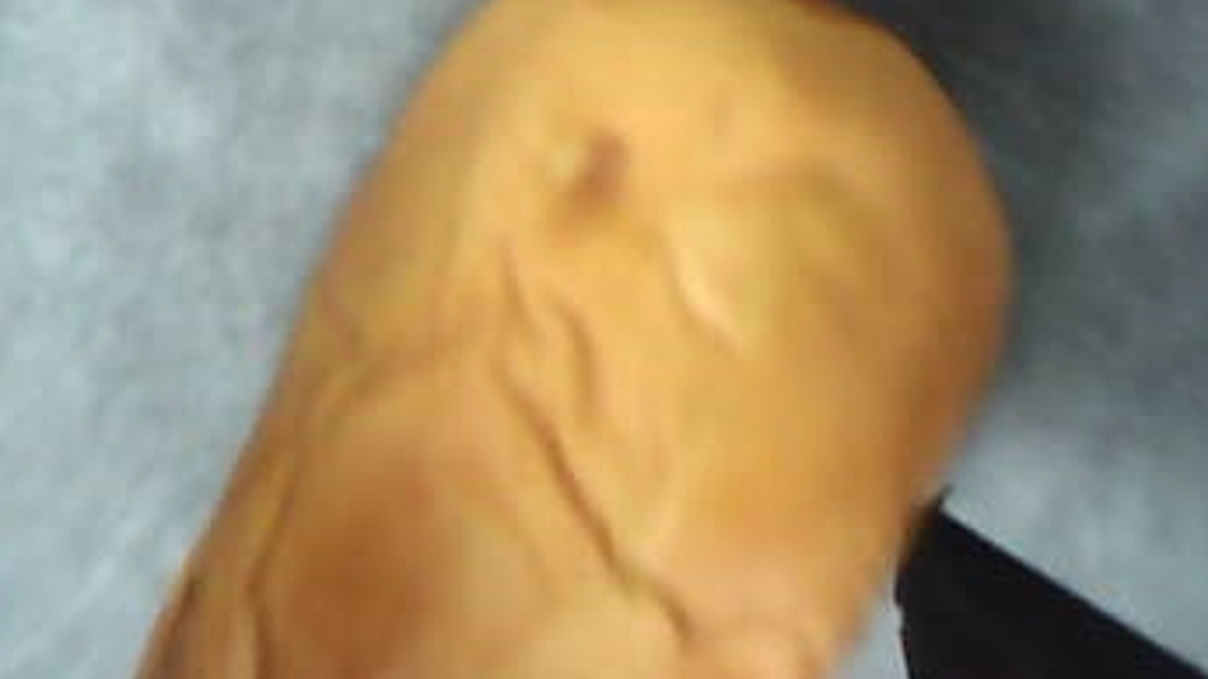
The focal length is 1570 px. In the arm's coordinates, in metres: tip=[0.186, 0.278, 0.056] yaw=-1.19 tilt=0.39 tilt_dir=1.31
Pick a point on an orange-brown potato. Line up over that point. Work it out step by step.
Orange-brown potato: pixel (642, 348)
Spot straight below the gripper: (447, 566)
Offset right in the picture: about 0.016 m
Offset up in the picture: about 0.022 m
Picture right, in the arm's axes = (cos(yaw), sin(yaw)) = (cos(-1.19), sin(-1.19)) = (0.372, -0.928)
Picture up, in the arm's axes = (-sin(yaw), cos(yaw)) = (0.928, 0.372)
Move = offset right * picture right + offset up * picture up = 0.016 * (0.372, -0.928) + 0.022 * (0.928, 0.372) = (0.026, -0.007) m
New position = tip + move = (0.186, 0.278) + (0.026, -0.007) = (0.212, 0.271) m
Distance to move = sqrt(0.026^2 + (-0.007)^2) = 0.027 m
Lined up before the move (within 0.02 m)? 0.027 >= 0.02, so no
